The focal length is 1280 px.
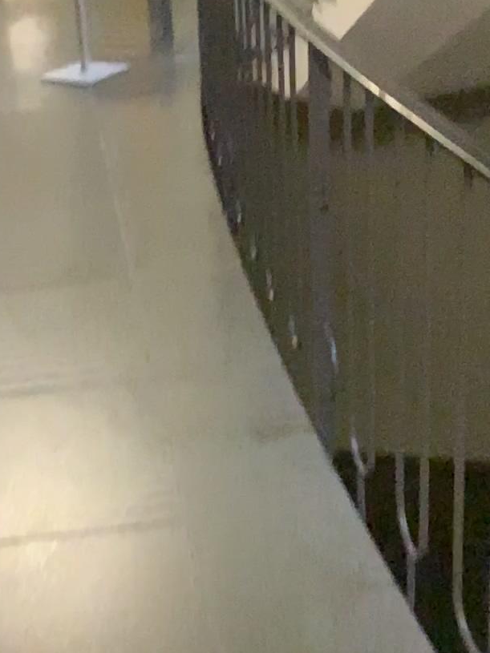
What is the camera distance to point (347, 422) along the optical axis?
252cm

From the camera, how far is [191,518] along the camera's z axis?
262 cm

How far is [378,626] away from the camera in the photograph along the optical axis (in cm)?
229

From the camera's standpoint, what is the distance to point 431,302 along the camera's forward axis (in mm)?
2093

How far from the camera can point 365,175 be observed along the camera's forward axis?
2299 mm

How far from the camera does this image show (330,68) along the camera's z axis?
2.47 m

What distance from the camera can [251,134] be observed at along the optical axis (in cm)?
367

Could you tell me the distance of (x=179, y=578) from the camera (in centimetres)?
243

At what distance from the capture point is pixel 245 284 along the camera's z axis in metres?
3.73
